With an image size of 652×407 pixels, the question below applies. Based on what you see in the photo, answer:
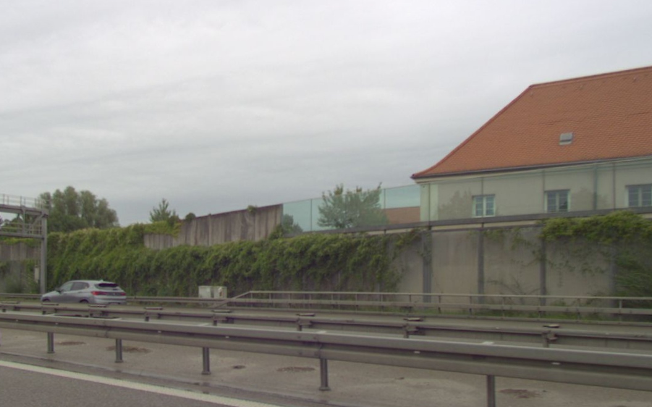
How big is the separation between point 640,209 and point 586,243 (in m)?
2.13

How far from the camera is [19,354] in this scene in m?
10.7

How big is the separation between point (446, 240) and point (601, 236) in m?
6.25

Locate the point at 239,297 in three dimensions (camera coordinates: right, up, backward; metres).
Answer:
(-5.43, -5.77, -38.09)

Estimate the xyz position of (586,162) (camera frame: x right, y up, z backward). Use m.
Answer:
(11.43, 1.66, -30.29)

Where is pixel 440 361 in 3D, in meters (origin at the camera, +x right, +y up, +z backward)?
(1.14, -1.57, -6.42)

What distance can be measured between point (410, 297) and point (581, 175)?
972 centimetres

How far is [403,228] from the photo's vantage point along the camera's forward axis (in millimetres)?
31055

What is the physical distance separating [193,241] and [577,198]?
963 inches

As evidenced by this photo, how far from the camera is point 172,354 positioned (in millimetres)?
10706

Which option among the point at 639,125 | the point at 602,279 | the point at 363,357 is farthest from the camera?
the point at 639,125

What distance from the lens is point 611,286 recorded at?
2517 cm

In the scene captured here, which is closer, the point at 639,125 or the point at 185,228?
the point at 639,125

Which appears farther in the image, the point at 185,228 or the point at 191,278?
the point at 185,228

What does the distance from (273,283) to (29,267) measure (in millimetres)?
37703

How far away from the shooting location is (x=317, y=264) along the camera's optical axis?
33.4 meters

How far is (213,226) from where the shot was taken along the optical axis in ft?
137

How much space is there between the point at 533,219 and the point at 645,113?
358 inches

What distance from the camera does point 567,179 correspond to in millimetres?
30964

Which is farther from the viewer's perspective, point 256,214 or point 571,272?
point 256,214

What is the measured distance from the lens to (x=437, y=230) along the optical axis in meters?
29.4

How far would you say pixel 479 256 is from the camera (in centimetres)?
2831

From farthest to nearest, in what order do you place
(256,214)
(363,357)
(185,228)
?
(185,228) → (256,214) → (363,357)
